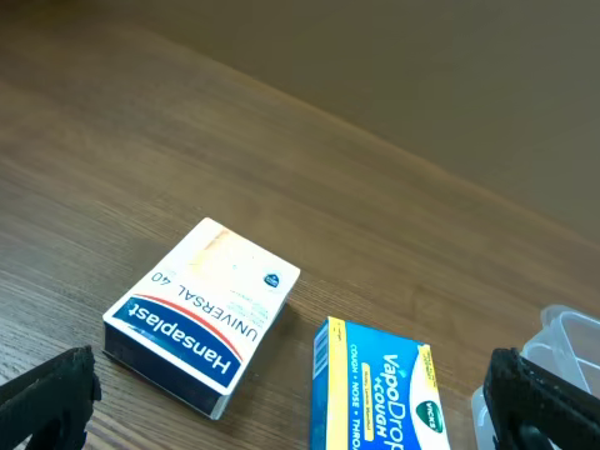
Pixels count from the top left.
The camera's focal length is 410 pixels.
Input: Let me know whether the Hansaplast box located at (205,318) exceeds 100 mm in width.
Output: no
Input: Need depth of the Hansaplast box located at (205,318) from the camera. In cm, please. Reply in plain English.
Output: Along the camera's viewing axis, the Hansaplast box located at (205,318) is 23.2 cm out.
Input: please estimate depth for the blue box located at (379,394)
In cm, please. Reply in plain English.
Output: The z-distance from the camera to the blue box located at (379,394) is 24.6 cm.
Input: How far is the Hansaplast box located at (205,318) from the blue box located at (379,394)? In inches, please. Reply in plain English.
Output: From the Hansaplast box located at (205,318) to the blue box located at (379,394) it is 4.5 in.
